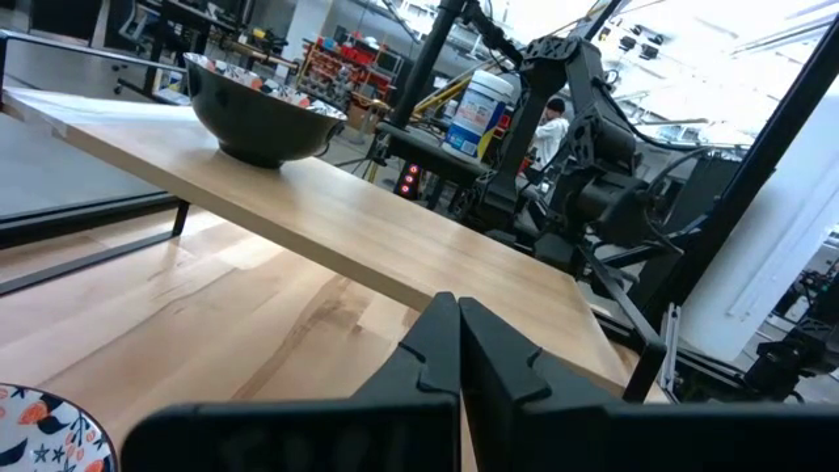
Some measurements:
Tell me how to nudge the arm so it's aiming right at the bowl seen at (x=272, y=125). Report lengths in inches.
5.1 in left, then 1.1 in up
How far forward is the bowl seen at (x=272, y=125), measured from the fingertips along where the gripper points? Report lengths in inches.
9.6 in
